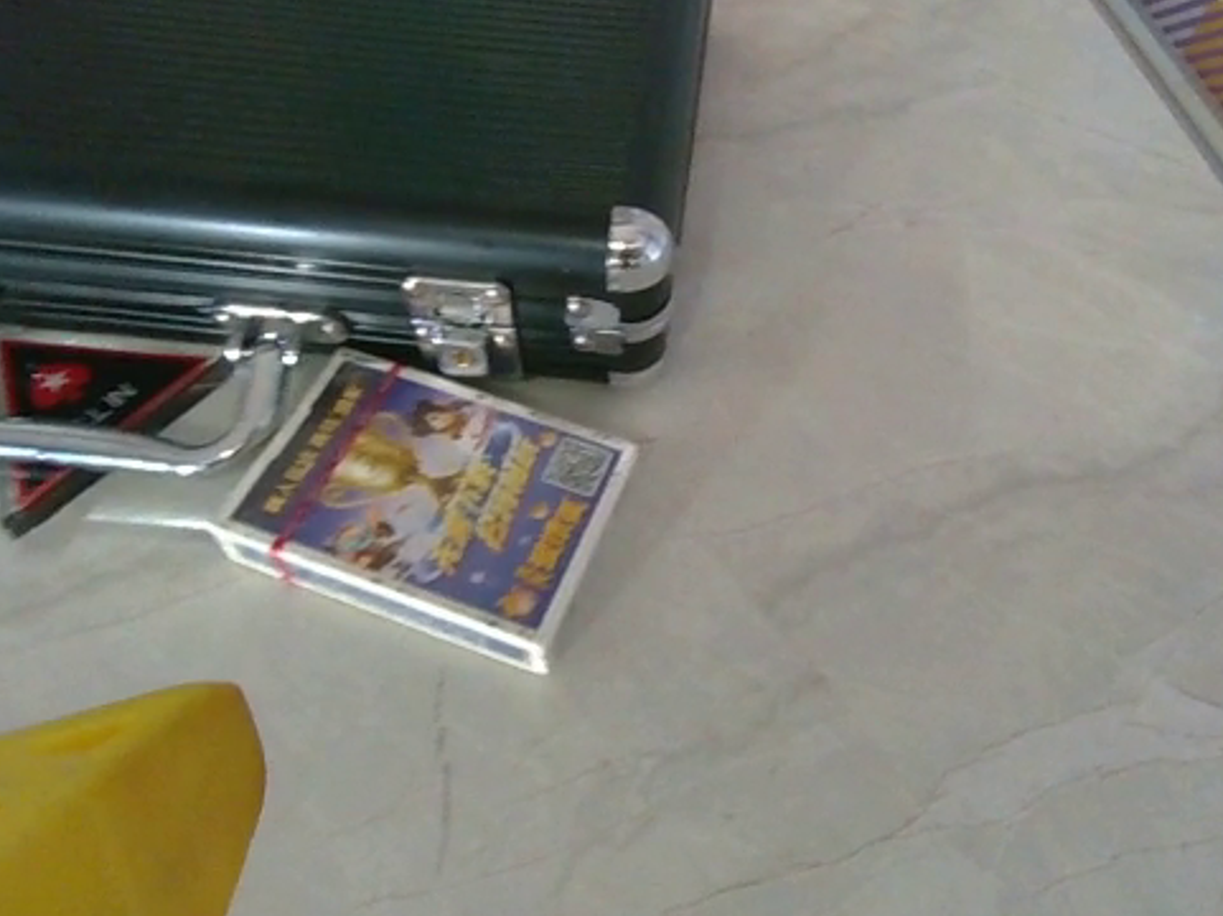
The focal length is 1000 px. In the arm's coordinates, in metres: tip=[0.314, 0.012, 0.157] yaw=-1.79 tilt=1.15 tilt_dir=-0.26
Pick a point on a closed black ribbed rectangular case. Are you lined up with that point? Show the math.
Closed black ribbed rectangular case: pixel (296, 24)
Where the gripper would land, going straight down: below the image
Offset right in the image ≈ -0.123 m
Offset up in the image ≈ 0.222 m
Image right, in the arm's axes = (cos(yaw), sin(yaw)) = (cos(-1.79), sin(-1.79)) = (-0.217, -0.976)
Image up, in the arm's axes = (-sin(yaw), cos(yaw)) = (0.976, -0.217)
Move = offset right · image right + offset up · image up = -0.123 · (-0.217, -0.976) + 0.222 · (0.976, -0.217) = (0.243, 0.072) m
Target = tip + move = (0.314, 0.012) + (0.243, 0.072) = (0.557, 0.084) m
Distance to move = √(0.243² + 0.072²) = 0.253 m
Lined up (within 0.02 m)? 0.253 ≥ 0.02, so no
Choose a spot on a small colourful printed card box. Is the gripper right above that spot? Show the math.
Small colourful printed card box: pixel (436, 502)
Where the gripper would land, going straight down: below the image
Offset right in the image ≈ -0.067 m
Offset up in the image ≈ 0.099 m
Image right, in the arm's axes = (cos(yaw), sin(yaw)) = (cos(-1.79), sin(-1.79)) = (-0.217, -0.976)
Image up, in the arm's axes = (-sin(yaw), cos(yaw)) = (0.976, -0.217)
Move = offset right · image right + offset up · image up = -0.067 · (-0.217, -0.976) + 0.099 · (0.976, -0.217) = (0.111, 0.044) m
Target = tip + move = (0.314, 0.012) + (0.111, 0.044) = (0.425, 0.056) m
Distance to move = √(0.111² + 0.044²) = 0.119 m
Lined up (within 0.02 m)? 0.119 ≥ 0.02, so no
